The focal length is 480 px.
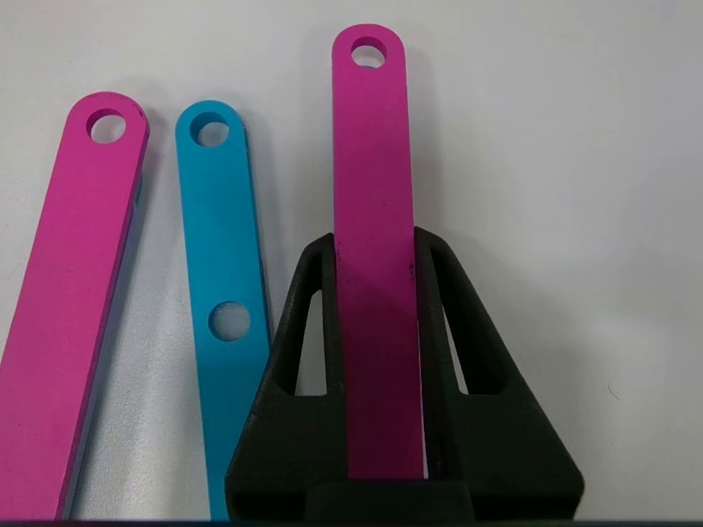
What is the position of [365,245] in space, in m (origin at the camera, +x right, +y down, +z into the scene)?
(0.003, -0.005, 0.122)

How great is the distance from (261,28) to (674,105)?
12.9 centimetres

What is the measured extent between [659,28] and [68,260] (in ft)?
0.622

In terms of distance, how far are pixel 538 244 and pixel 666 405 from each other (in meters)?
0.053

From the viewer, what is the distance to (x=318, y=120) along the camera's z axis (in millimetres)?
136

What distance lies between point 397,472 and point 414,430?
0.035 feet

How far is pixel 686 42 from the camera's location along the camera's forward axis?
0.515 feet

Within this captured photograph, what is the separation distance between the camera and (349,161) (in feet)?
0.415

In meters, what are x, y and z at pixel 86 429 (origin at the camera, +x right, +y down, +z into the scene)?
(-0.063, 0.040, 0.111)

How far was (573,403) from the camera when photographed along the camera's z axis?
0.408 feet

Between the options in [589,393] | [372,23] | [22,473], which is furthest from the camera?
[372,23]

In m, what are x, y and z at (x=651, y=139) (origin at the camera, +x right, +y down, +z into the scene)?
(0.091, -0.038, 0.148)

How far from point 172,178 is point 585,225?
0.379ft

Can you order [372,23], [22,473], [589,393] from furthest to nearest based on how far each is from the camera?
1. [372,23]
2. [589,393]
3. [22,473]

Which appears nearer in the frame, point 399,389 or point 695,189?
point 399,389

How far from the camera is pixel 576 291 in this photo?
0.431 ft

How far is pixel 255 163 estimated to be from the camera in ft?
0.427

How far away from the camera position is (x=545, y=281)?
131 mm

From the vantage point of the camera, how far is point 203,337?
0.116m

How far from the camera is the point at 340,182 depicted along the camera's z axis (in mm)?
125

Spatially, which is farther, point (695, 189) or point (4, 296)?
point (695, 189)

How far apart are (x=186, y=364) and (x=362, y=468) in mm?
50
